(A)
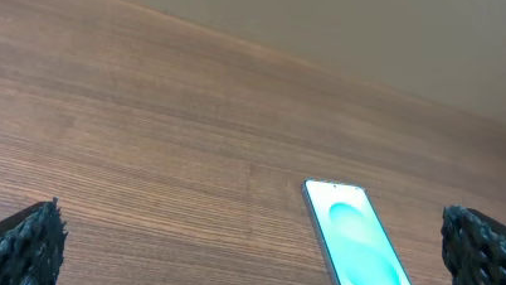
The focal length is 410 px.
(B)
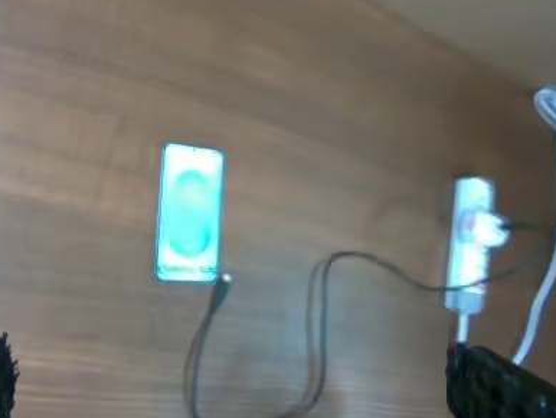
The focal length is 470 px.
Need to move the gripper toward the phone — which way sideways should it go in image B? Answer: left
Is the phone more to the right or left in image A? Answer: right
